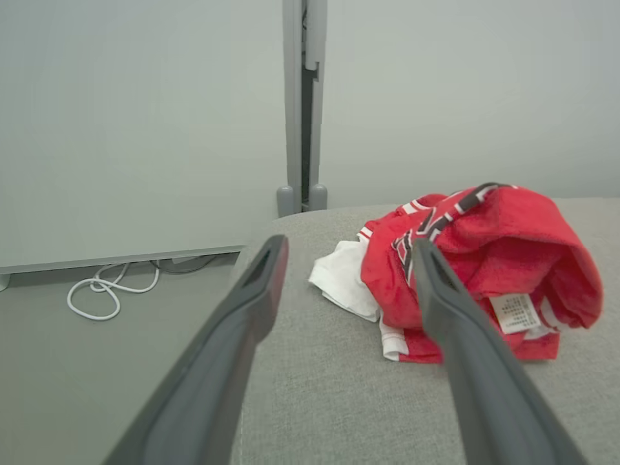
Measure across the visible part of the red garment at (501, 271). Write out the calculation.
True size ≈ 15.6 cm
Opposite edges: (361, 276), (596, 268)
Size in the image = √((596 − 361)² + (276 − 268)²) = 235 px
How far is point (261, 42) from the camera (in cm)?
53.7
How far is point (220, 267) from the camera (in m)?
0.822
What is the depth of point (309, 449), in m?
0.204
